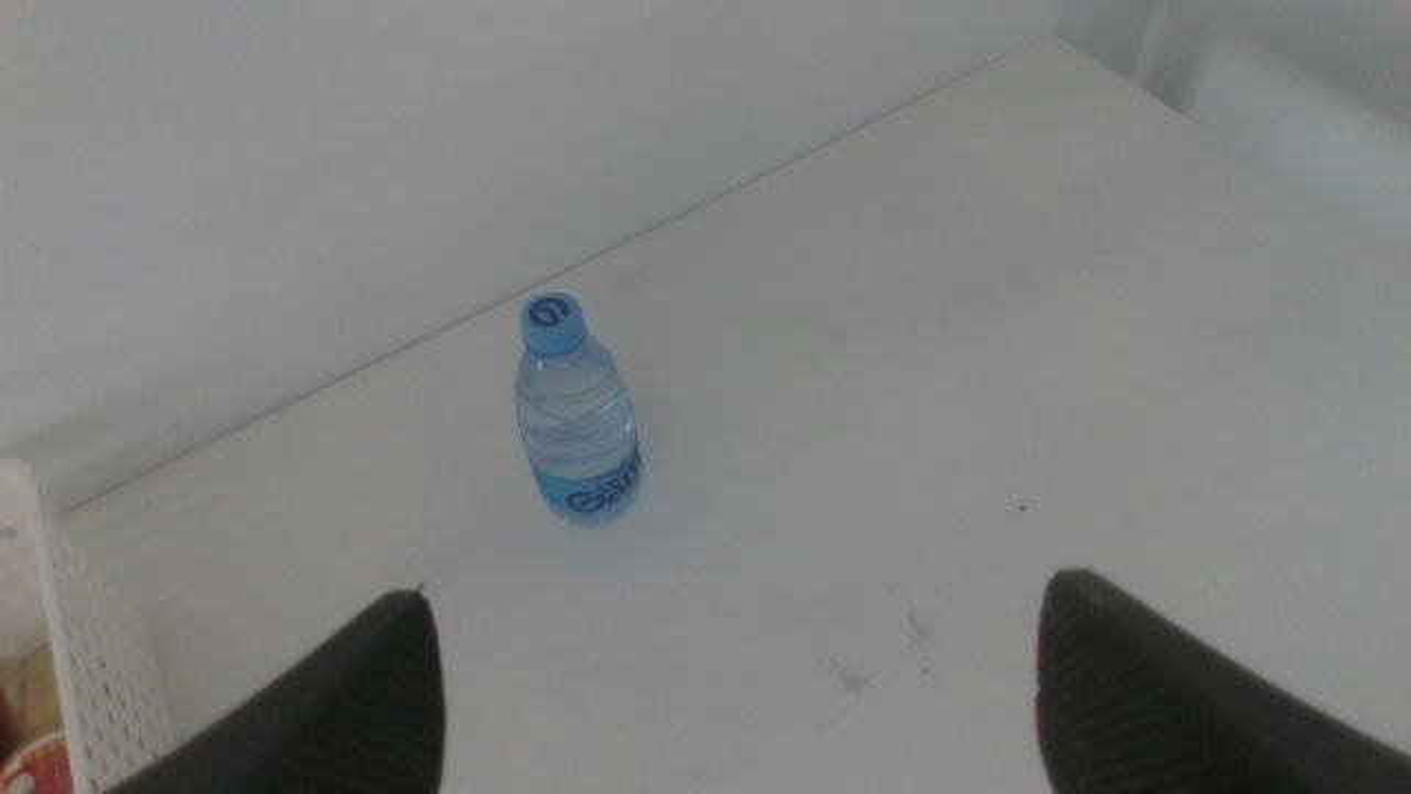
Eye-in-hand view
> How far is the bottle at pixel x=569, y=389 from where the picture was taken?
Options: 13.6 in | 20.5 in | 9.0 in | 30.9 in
20.5 in
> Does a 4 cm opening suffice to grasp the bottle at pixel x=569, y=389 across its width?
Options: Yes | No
No
